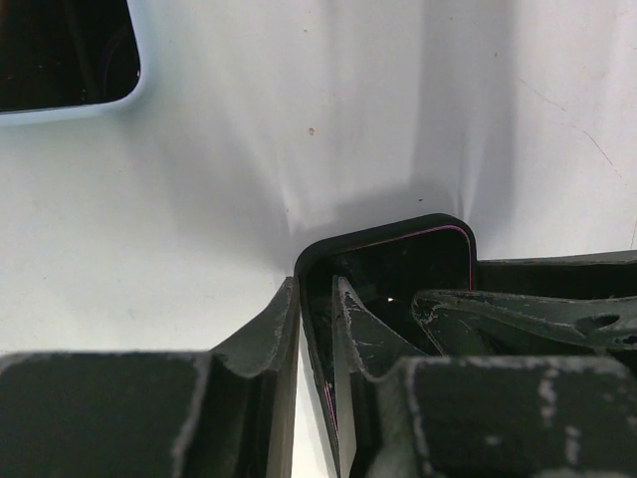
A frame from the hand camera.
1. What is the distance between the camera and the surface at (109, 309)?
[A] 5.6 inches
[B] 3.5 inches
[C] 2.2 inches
[A] 5.6 inches
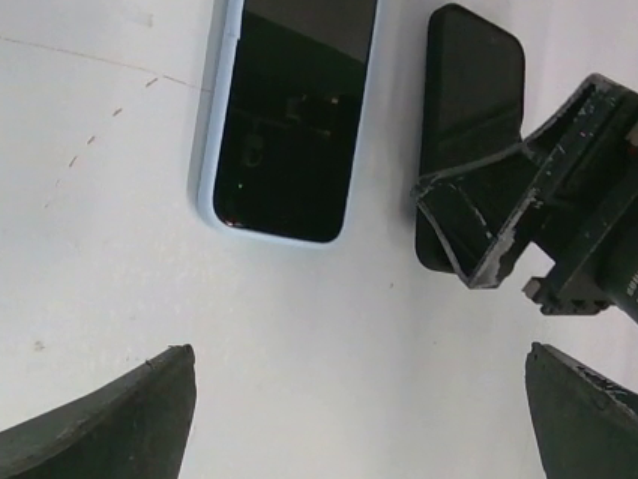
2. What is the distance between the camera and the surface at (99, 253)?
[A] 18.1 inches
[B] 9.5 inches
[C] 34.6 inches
[B] 9.5 inches
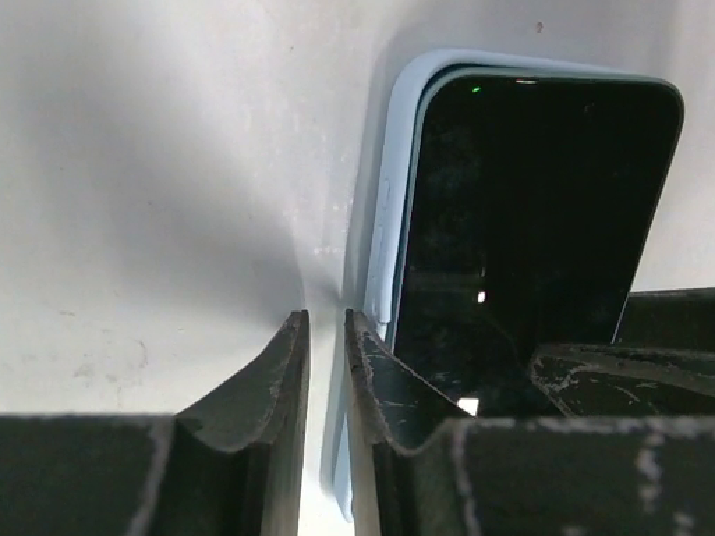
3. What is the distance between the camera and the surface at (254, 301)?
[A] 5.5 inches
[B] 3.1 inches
[A] 5.5 inches
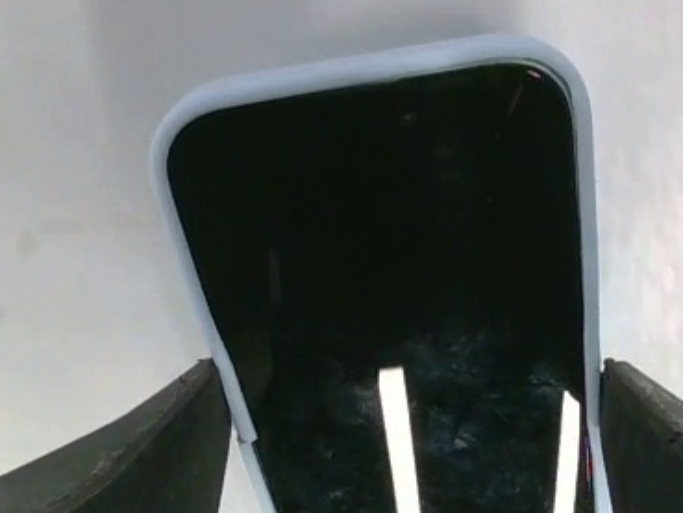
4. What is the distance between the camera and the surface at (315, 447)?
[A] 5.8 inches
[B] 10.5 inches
[A] 5.8 inches
